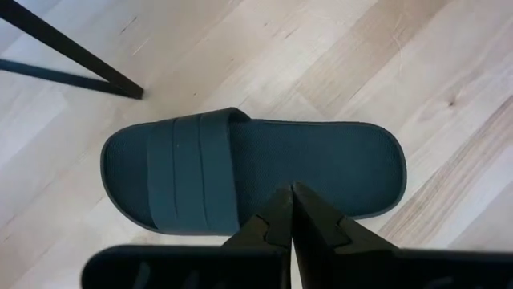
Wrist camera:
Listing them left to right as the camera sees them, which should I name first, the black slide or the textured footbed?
the black slide
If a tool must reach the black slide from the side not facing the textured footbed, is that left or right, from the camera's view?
left
